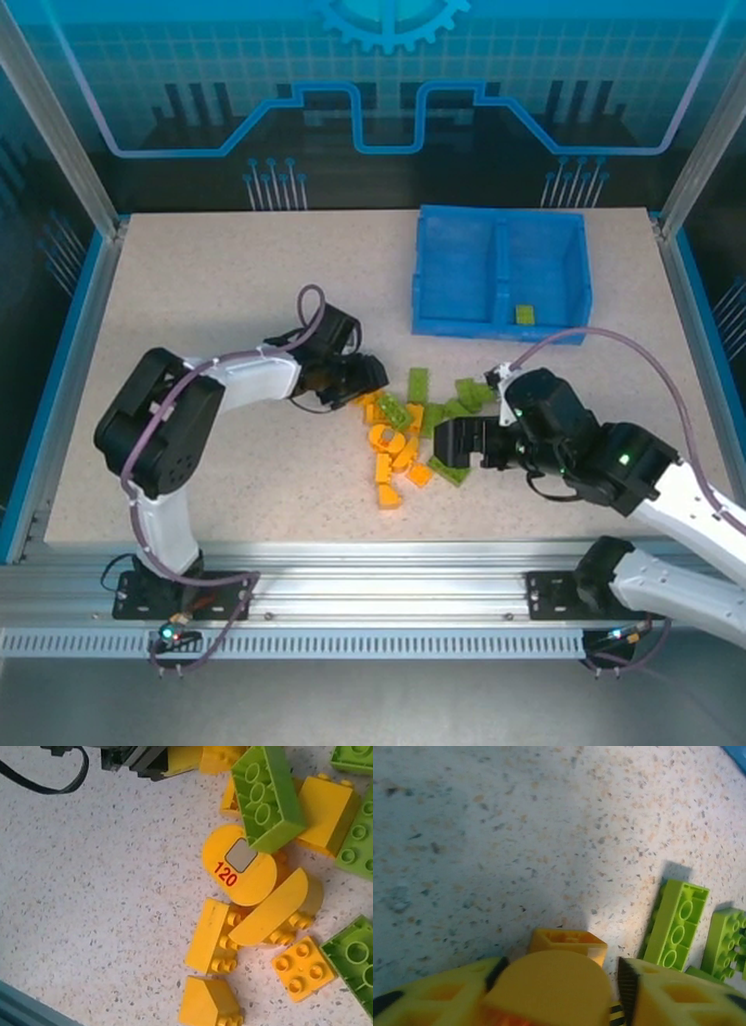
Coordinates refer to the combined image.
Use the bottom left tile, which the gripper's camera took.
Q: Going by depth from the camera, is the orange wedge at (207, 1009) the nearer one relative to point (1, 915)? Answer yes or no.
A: yes
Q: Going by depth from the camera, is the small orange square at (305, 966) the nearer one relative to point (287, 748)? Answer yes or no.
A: yes
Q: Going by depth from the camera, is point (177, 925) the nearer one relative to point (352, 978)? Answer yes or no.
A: no
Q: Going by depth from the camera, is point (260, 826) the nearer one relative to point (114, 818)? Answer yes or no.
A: yes
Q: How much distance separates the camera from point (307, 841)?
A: 25.0 cm
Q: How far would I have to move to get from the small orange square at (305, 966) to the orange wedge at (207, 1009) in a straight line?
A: 6.7 cm
